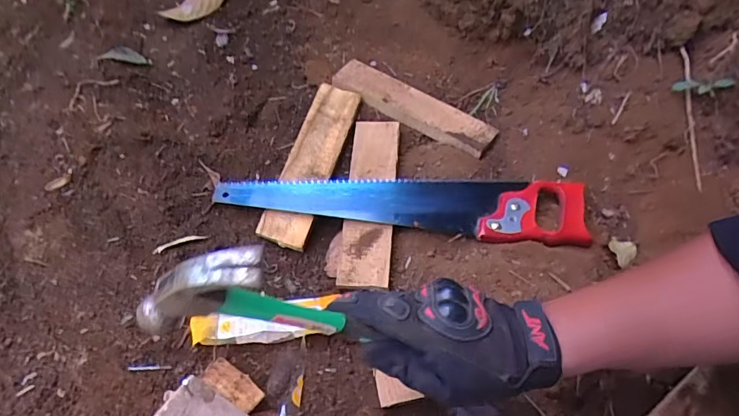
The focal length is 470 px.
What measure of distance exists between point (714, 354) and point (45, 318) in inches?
24.95

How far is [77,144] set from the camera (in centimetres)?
66.0

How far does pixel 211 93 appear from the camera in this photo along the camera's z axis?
2.410 ft

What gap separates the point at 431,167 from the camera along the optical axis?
0.64 m

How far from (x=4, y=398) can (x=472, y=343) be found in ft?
1.47

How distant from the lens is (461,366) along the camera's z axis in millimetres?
337

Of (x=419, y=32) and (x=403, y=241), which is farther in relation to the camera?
(x=419, y=32)

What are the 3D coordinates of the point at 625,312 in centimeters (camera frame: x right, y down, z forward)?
(20.8, 8.5, 38.6)

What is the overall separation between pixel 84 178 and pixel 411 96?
0.46 m

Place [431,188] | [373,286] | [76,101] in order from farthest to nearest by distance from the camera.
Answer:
[76,101] > [431,188] > [373,286]

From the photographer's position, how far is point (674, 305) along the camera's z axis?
1.264 ft

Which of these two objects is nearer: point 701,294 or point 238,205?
point 701,294

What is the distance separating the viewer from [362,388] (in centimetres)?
49.0

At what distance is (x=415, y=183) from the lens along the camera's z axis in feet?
2.00

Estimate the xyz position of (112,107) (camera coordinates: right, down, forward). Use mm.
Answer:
(-378, -148, 700)

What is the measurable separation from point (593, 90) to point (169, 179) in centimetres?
58.7

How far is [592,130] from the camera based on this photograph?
2.107ft

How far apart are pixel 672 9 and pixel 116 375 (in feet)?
2.58

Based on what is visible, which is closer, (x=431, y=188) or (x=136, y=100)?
(x=431, y=188)

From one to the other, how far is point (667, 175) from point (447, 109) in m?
0.30

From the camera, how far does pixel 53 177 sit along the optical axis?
24.46 inches

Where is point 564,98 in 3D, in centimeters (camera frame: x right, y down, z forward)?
(27.2, -15.2, 65.9)

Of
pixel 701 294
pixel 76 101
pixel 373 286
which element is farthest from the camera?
pixel 76 101
